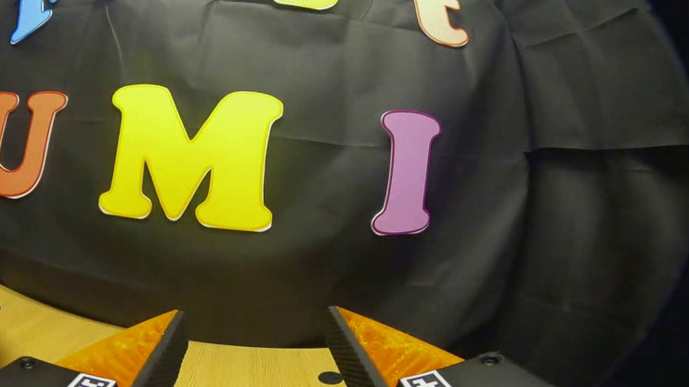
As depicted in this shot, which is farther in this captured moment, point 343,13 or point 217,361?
point 343,13

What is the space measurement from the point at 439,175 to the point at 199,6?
0.69 meters

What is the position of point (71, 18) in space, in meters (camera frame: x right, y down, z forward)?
(-0.590, -0.477, 0.340)

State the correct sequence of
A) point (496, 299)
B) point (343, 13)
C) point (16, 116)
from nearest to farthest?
point (16, 116)
point (343, 13)
point (496, 299)

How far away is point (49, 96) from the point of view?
0.35 m

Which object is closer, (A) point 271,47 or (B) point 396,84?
(A) point 271,47

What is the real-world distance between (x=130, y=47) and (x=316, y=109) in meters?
0.43

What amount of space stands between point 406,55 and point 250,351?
863mm

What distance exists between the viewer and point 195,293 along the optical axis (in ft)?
1.62

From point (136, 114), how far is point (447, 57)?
30.09 inches

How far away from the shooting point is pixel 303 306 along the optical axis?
1.881ft

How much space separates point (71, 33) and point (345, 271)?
86.7cm

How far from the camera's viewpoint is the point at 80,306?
0.42 metres

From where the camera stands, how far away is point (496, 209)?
27.97 inches

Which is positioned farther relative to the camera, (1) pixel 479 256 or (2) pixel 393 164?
(1) pixel 479 256

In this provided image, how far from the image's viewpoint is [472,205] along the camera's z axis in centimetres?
68.0

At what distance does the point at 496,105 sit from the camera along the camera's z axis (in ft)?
2.39

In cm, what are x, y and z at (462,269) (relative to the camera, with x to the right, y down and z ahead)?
(30.7, 21.1, 68.4)

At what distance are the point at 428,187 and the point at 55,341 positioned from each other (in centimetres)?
87.5

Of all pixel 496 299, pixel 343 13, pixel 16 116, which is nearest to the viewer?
pixel 16 116

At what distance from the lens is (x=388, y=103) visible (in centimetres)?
60.3

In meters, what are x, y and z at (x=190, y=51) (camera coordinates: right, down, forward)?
(-0.291, -0.331, 0.475)

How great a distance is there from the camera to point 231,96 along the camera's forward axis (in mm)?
486
